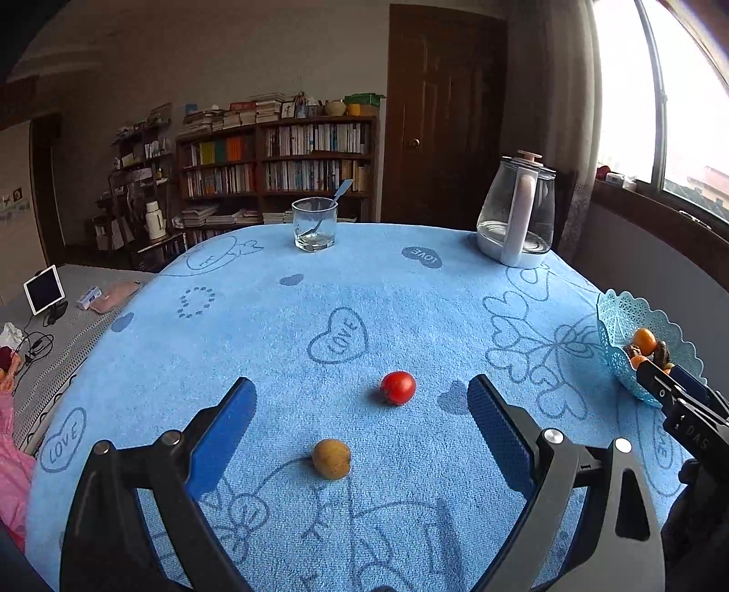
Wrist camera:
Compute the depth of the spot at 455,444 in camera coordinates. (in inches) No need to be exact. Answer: 7
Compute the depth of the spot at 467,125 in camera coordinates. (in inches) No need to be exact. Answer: 62
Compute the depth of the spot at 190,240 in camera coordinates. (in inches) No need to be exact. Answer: 84
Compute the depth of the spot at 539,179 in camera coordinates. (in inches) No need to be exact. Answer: 15
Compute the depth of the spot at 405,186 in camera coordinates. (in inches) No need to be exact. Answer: 75
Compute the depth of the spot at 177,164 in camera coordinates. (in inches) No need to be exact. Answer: 71
